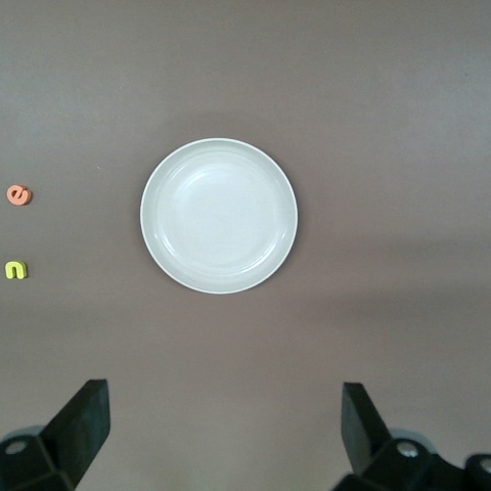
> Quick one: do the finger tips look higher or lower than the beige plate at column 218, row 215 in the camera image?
lower
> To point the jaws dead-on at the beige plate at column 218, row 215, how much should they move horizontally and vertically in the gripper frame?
3.4 centimeters to the left and 5.9 centimeters up
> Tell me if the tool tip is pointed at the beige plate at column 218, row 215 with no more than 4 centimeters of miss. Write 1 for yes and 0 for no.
0
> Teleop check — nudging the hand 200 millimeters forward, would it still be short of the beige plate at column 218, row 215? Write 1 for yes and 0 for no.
1
